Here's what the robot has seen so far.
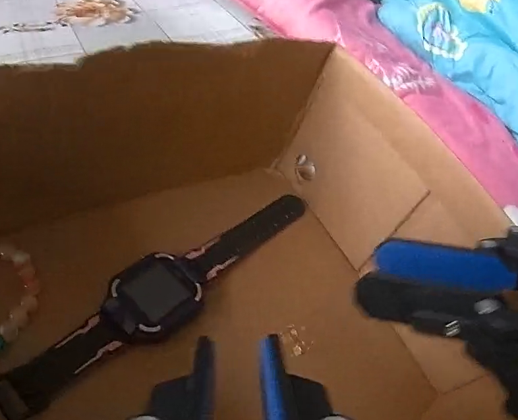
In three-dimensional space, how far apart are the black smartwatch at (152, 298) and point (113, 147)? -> Approximately 8.3 centimetres.
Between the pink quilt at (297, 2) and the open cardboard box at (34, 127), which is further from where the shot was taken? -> The pink quilt.
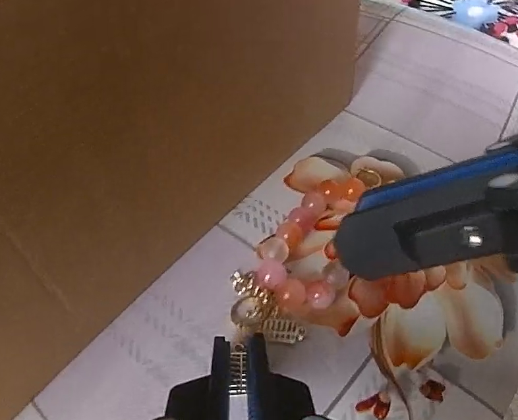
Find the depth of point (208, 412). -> Approximately 8.0 centimetres.
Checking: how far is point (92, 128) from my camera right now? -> Approximately 9.0 centimetres.
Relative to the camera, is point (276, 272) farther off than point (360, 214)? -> Yep.
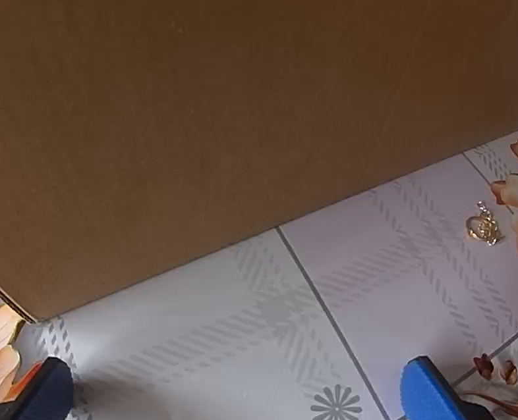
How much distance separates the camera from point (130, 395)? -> Approximately 10.5 centimetres.
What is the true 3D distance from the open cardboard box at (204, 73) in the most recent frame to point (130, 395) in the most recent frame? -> Approximately 9.0 centimetres.
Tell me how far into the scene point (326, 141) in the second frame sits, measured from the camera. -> Approximately 19.5 centimetres.
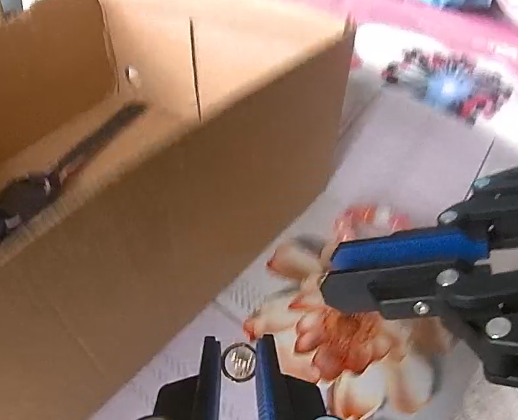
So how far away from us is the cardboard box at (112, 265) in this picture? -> Approximately 11.7 centimetres.
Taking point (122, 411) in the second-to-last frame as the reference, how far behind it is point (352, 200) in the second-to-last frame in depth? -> Approximately 4.9 centimetres.
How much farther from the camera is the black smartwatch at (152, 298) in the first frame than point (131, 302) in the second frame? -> 5.7 centimetres.
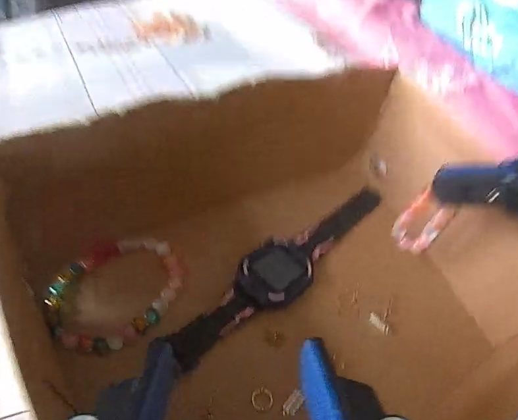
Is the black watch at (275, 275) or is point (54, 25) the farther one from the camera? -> Point (54, 25).
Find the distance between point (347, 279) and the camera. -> Approximately 29.0 centimetres.
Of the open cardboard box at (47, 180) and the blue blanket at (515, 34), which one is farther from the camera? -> The blue blanket.
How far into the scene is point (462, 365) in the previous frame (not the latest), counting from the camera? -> Approximately 17.7 centimetres.
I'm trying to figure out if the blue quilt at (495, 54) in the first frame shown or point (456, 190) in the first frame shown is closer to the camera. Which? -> Point (456, 190) in the first frame shown.
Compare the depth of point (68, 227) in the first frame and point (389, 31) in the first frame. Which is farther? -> Point (389, 31) in the first frame.
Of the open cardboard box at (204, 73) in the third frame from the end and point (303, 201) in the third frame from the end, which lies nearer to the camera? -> The open cardboard box at (204, 73) in the third frame from the end.
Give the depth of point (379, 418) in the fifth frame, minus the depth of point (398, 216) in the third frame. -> -6.9 centimetres.
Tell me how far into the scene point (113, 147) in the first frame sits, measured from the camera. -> Approximately 20.5 centimetres.
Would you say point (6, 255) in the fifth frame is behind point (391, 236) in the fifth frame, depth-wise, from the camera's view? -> Nope.
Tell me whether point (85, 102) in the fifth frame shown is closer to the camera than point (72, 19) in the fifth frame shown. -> Yep.
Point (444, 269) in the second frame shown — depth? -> Approximately 14.3 centimetres.
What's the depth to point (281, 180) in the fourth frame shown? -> Approximately 19.2 centimetres.
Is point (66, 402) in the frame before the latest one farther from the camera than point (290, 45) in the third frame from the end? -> Yep.
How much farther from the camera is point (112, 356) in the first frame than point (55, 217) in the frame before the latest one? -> 9.3 centimetres.
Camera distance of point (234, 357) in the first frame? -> Approximately 20.5 centimetres.
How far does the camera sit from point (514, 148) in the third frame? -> Approximately 17.8 centimetres.
